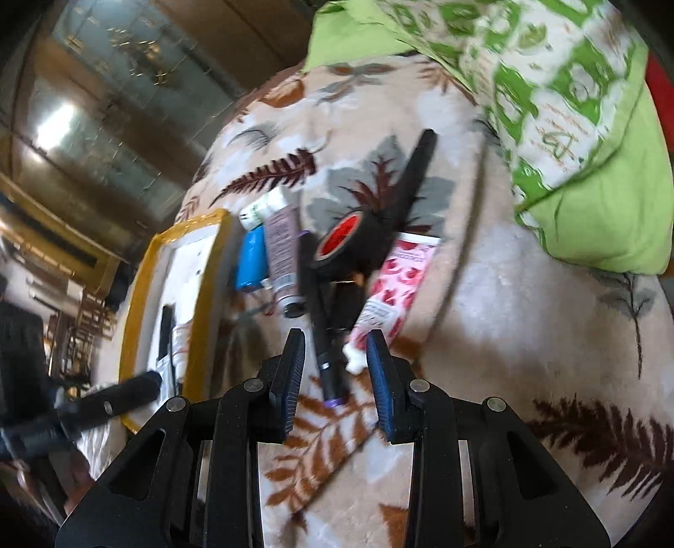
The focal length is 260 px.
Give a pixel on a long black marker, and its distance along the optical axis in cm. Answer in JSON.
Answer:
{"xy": [415, 177], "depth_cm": 19.4}

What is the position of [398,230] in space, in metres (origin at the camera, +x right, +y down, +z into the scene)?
(0.048, -0.034, 0.188)

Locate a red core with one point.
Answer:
(340, 235)

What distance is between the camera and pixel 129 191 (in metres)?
1.389

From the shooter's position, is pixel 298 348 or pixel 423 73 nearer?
pixel 298 348

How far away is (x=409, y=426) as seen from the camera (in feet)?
0.217

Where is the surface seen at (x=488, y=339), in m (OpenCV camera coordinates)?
(0.088, 0.036, 0.127)

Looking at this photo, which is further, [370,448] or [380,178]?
[380,178]

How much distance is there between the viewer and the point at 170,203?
1.550 meters

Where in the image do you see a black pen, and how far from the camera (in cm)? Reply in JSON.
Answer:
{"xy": [322, 337], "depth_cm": 17.6}

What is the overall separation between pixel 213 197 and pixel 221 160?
0.130 m

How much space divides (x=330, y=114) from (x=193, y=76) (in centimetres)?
109.3

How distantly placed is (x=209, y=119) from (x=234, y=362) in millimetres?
1311

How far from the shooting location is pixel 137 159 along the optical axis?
1.168 meters

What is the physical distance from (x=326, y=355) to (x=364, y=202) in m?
0.133

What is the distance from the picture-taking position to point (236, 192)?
0.348m

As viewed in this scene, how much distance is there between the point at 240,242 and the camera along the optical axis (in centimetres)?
30.2

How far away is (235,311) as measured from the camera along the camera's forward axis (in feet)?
0.843

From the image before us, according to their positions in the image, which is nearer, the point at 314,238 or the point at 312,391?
the point at 312,391

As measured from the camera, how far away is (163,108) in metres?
0.912

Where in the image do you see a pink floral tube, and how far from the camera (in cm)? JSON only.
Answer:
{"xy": [396, 283], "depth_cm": 16.5}
